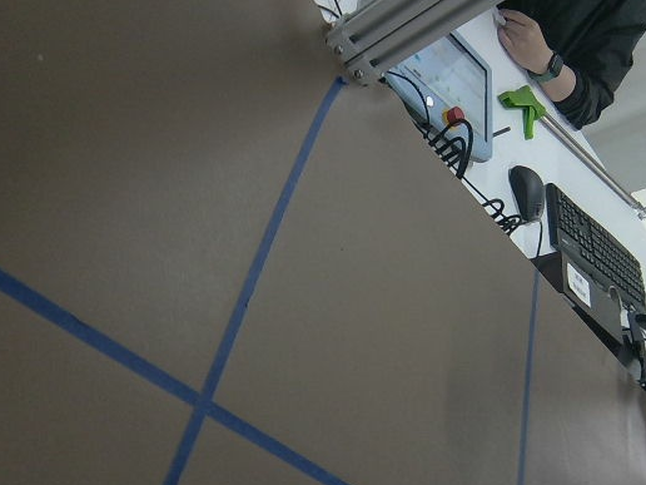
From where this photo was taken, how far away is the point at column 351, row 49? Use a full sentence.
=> In camera coordinates, the point at column 351, row 49 has a depth of 58.2 centimeters.
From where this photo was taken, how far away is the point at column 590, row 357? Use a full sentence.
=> In camera coordinates, the point at column 590, row 357 has a depth of 83.5 centimeters.
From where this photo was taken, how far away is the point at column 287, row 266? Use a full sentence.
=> In camera coordinates, the point at column 287, row 266 has a depth of 47.3 centimeters.
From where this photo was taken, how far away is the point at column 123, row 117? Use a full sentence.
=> In camera coordinates, the point at column 123, row 117 has a depth of 40.5 centimeters.
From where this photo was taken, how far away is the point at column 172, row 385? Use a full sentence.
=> In camera coordinates, the point at column 172, row 385 has a depth of 37.5 centimeters.
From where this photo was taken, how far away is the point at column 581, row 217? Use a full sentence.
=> In camera coordinates, the point at column 581, row 217 has a depth of 120.9 centimeters.
